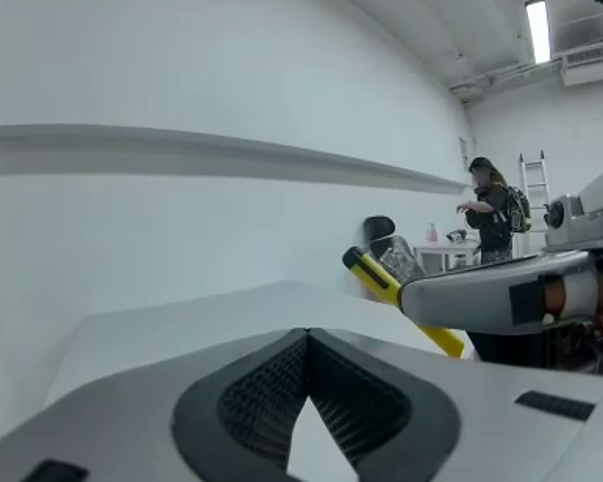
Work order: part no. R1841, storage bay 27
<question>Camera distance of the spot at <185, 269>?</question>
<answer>The depth is 0.96 m.</answer>
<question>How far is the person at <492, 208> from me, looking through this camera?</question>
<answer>I'd say 1.53 m.</answer>
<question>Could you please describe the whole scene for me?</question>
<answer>A gripper with dark, textured fingers is in the foreground, in front of a pale surface and a plain white wall. To the right, a light-coloured robotic arm is next to a long yellow and black object. In the background, someone wearing a backpack stands near a small white table and a ladder, under a ceiling light.</answer>
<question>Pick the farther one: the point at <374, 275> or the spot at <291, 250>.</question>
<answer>My answer is the spot at <291, 250>.</answer>
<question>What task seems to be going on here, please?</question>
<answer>A robot arm seems to be holding or handling a yellow and black object.</answer>
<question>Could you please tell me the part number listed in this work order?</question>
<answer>It is R1841.</answer>
